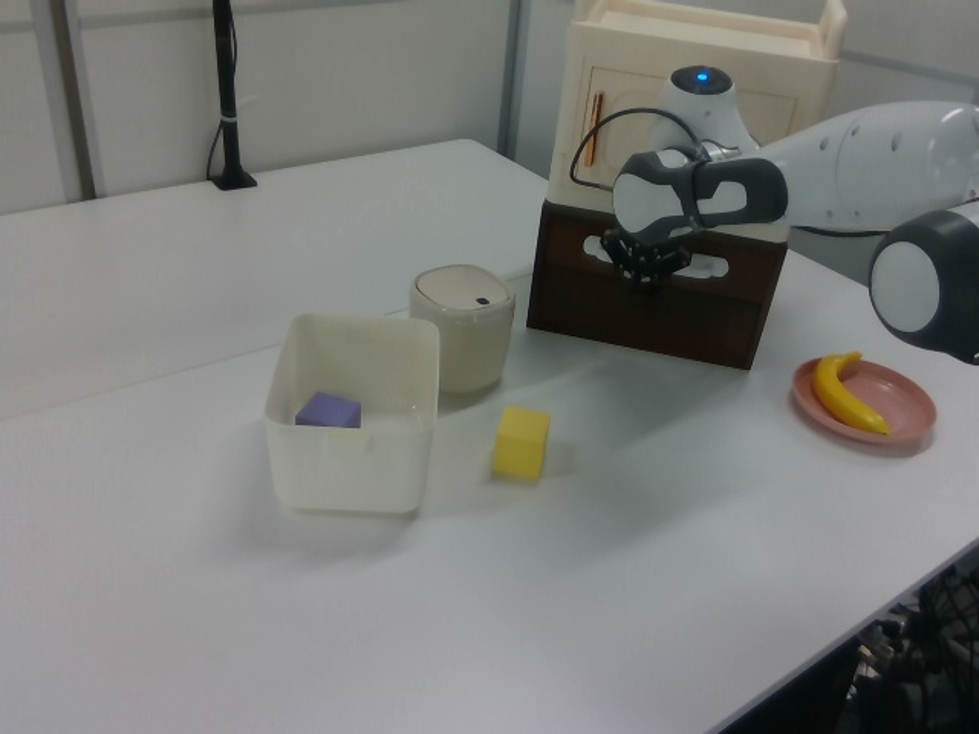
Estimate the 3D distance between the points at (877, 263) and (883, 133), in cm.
12.0
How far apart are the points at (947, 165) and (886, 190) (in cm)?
5.3
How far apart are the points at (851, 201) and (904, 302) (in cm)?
15.2
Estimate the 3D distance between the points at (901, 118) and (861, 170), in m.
0.049
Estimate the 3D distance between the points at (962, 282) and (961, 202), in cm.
10.7
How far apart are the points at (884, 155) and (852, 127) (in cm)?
5.7
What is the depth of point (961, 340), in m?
0.660
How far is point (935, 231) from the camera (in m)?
0.665
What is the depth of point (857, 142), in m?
0.779
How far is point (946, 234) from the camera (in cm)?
65.9
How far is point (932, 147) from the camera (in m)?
0.716
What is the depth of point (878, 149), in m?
0.756
